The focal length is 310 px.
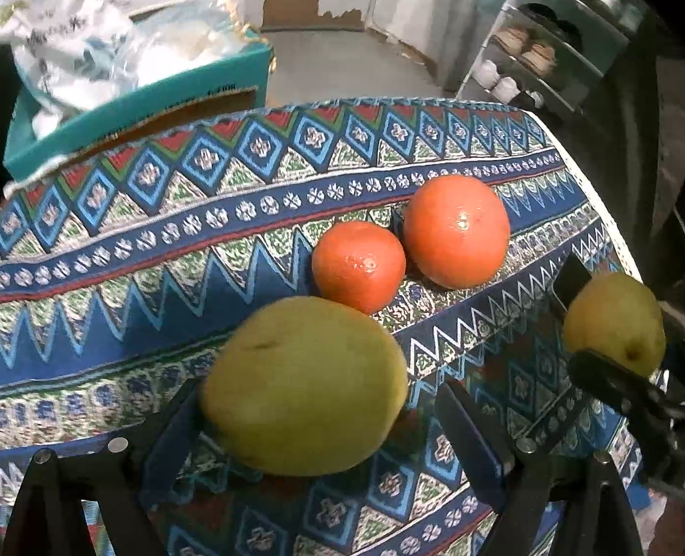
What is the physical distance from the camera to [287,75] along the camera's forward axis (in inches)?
34.68

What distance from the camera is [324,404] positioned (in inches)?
3.48

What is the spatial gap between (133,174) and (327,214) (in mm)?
123

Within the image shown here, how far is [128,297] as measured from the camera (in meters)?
0.13

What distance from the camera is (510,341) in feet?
0.60

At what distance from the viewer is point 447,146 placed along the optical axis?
0.23 meters

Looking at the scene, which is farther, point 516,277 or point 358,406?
point 516,277

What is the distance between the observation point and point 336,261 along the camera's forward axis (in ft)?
0.43

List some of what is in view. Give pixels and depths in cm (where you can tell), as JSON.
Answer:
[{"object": "teal box", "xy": [135, 112], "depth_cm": 23.6}, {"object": "yellow-green pear", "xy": [304, 384], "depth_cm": 8.8}, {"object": "shoe rack", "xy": [532, 57]}, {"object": "patterned tablecloth", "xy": [125, 270], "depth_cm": 13.1}]

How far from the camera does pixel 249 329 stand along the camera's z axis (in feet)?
0.33

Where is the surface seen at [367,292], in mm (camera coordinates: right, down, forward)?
(11, 6, 132)

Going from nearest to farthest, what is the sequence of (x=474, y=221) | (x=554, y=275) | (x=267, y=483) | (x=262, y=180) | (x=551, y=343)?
(x=267, y=483), (x=474, y=221), (x=262, y=180), (x=551, y=343), (x=554, y=275)

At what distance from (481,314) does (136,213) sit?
0.22 m

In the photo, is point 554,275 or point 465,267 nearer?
point 465,267

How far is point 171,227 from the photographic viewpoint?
14.5cm

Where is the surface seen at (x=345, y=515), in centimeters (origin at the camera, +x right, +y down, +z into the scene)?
(0.4, 11.3, 11.3)

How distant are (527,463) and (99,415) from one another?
16.7cm

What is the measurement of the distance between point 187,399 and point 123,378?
0.06 meters
